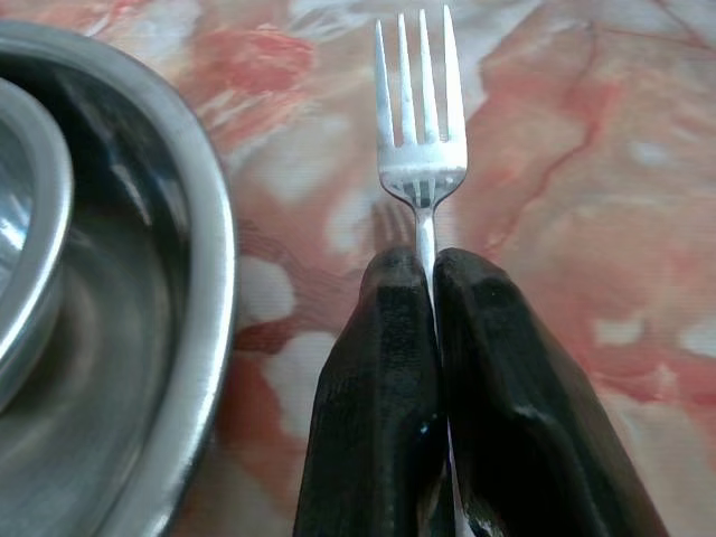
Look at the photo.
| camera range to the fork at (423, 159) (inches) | 5 |
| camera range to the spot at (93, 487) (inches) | 4 |
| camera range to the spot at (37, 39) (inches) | 5 |
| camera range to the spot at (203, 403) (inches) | 3 |
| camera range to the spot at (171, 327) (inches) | 5 |
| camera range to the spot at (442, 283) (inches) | 3 |
